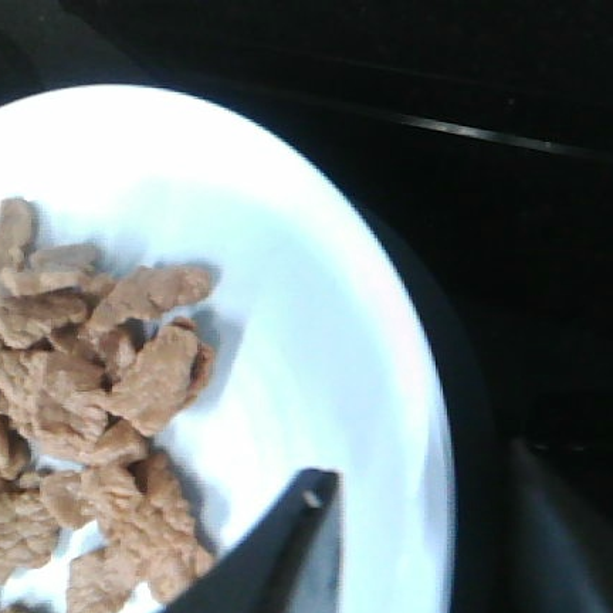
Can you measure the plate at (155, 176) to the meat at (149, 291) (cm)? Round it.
3
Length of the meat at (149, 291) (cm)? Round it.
3
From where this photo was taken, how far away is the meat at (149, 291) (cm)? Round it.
17
